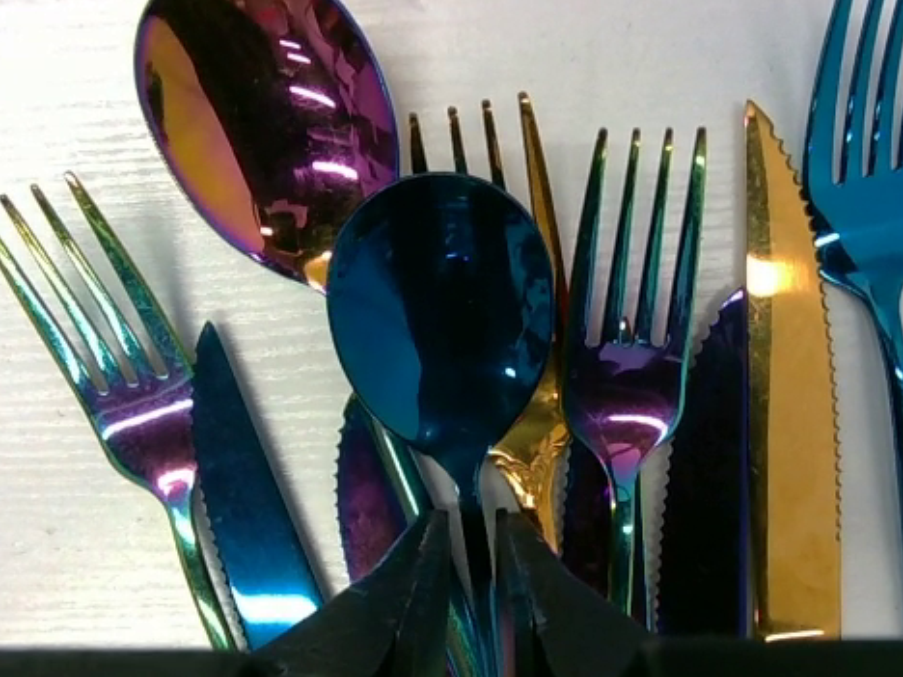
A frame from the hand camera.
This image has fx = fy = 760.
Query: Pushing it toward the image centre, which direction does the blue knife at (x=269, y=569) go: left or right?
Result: right
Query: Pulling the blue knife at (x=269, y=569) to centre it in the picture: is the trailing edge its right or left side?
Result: left
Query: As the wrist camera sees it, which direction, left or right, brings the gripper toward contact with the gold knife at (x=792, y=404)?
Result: right
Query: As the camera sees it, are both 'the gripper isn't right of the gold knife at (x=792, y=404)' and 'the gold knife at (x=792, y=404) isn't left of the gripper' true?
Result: yes
